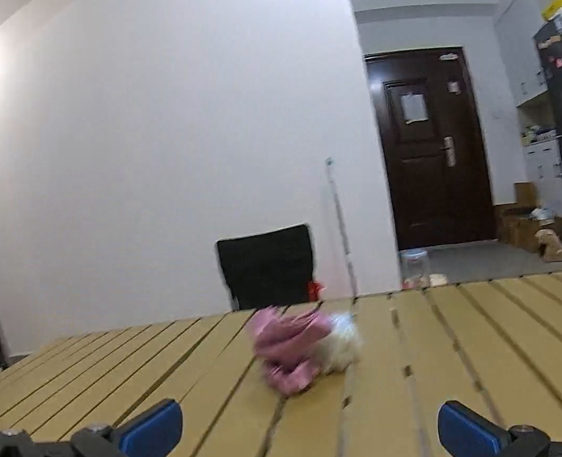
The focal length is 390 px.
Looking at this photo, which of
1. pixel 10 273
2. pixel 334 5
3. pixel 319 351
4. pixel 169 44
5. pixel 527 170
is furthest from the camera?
pixel 527 170

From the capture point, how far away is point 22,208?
7.386 feet

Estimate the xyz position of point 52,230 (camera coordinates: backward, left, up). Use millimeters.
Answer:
(-2197, 1449, 60)

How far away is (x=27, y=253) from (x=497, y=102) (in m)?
4.462

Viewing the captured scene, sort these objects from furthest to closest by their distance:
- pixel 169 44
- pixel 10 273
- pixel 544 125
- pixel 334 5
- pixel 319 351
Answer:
pixel 544 125, pixel 10 273, pixel 169 44, pixel 334 5, pixel 319 351

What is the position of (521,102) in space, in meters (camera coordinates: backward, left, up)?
(-3.368, -2.393, 1.436)

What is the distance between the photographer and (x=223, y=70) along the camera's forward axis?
189.1 centimetres

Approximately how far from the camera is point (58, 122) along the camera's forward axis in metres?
2.130

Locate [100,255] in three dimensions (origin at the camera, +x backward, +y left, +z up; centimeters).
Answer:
(-212.4, 105.6, -11.5)

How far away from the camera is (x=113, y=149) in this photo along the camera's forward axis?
6.736 feet

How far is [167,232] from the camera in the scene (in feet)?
6.606

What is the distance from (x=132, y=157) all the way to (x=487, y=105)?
3.495 metres

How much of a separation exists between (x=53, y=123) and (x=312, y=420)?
2.519 m

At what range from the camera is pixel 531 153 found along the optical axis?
11.171 feet

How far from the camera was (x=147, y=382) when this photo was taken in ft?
1.474

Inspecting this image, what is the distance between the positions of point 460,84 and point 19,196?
4116 mm

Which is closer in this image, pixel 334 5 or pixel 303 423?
pixel 303 423

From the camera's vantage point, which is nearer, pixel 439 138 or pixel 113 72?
pixel 113 72

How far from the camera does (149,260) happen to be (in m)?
2.049

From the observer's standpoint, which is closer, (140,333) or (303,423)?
(303,423)

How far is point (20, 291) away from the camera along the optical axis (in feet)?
7.615

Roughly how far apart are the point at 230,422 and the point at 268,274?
1.104 meters

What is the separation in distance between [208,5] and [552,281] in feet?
6.771
